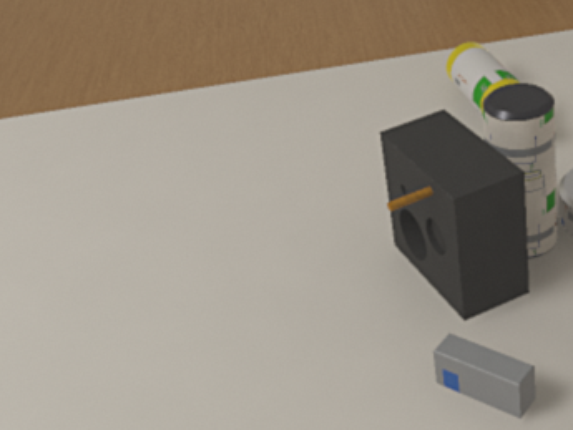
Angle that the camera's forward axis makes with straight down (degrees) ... 56
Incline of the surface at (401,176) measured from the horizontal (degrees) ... 89
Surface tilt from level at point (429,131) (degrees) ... 0
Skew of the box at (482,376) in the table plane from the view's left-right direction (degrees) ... 40
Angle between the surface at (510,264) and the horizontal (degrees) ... 90
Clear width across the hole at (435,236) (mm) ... 30
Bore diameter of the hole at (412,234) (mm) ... 44
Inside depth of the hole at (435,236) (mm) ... 5
